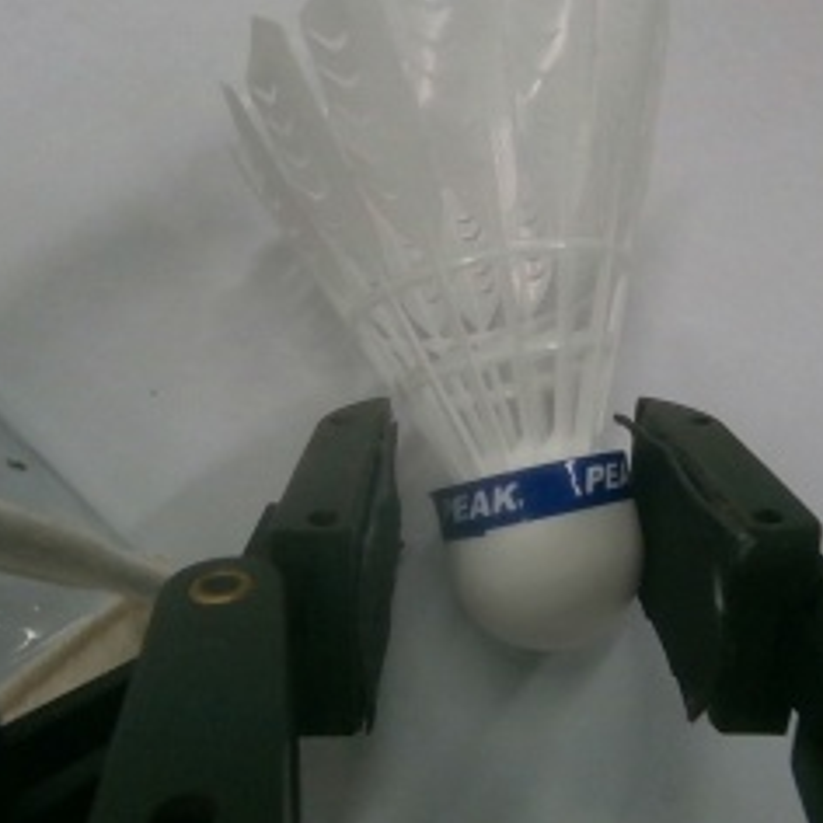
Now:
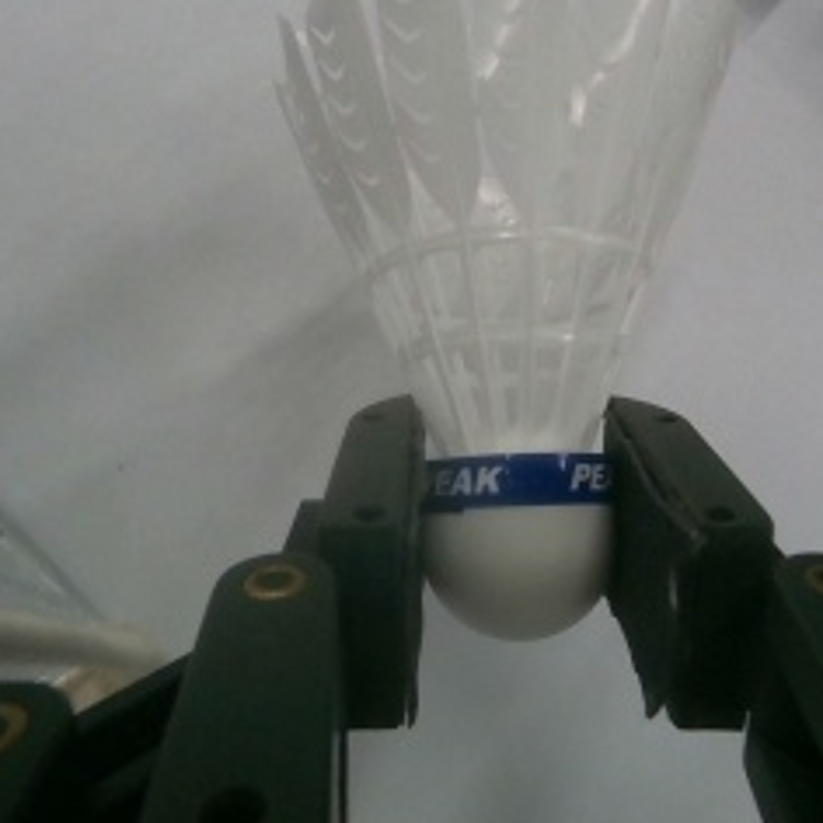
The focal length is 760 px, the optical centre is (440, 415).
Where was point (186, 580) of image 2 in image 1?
[228, 508]
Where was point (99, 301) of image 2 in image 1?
[124, 224]
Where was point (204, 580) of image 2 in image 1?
[247, 507]
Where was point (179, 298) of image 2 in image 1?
[209, 215]
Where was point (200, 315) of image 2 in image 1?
[232, 231]
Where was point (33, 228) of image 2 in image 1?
[54, 157]
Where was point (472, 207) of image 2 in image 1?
moved
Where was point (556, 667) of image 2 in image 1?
hidden
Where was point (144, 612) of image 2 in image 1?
[183, 543]
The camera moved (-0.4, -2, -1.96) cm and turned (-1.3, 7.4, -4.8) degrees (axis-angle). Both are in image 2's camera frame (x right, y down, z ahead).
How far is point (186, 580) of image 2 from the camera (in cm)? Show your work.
Same point in image 1: (228, 508)
Lens distortion: small
Corrected for the turn = (228, 508) rotated by (1.3, -7.4, 4.8) degrees = (112, 471)
Shift in y = 471 - 580 = -109 px
Pixels from centre = 471 - 415 = 56 px
Depth = (focal length * move down - pixels from centre * move ahead) / shift = (760 * (-2) - 56 * (-1.96)) / (-109) = (-1520 - (-109.76)) / (-109) = -1410.24 / (-109) = 12.9 cm
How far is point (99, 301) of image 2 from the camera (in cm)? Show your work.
Same point in image 1: (124, 224)
Lens distortion: small
Corrected for the turn = (124, 224) rotated by (1.3, -7.4, 4.8) degrees = (19, 161)
Shift in y = 161 - 301 = -140 px
Pixels from centre = 161 - 415 = -254 px
Depth = (focal length * move down - pixels from centre * move ahead) / shift = (760 * (-2) - (-254) * (-1.96)) / (-140) = (-1520 - 497.84) / (-140) = -2017.84 / (-140) = 14.4 cm
